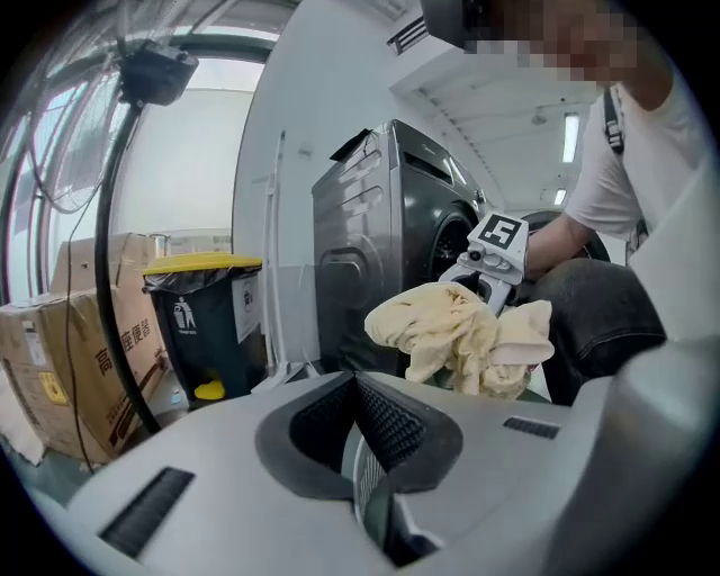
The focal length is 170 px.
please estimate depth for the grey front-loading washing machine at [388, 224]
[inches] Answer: 14.0 in
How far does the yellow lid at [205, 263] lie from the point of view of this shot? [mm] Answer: 397 mm
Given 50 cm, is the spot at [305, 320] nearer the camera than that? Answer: No
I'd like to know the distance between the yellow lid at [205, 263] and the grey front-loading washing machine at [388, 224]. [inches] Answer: 20.7 in
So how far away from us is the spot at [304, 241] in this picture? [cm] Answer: 92.0 cm
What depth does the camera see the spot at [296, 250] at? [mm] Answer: 902 mm
